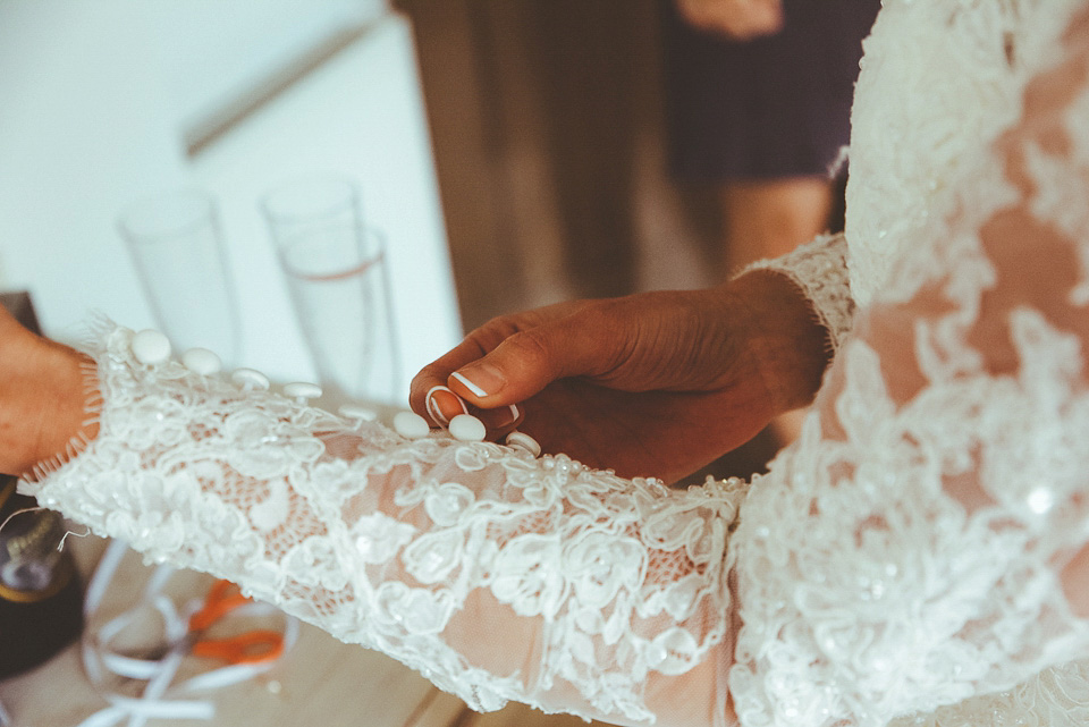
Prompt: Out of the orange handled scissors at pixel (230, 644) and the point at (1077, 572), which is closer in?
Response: point at (1077, 572)

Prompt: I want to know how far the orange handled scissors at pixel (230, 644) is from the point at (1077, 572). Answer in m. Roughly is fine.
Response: 0.49

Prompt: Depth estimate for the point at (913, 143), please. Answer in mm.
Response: 524

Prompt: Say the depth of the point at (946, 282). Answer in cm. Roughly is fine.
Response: 46

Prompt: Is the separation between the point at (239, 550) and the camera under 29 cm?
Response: no

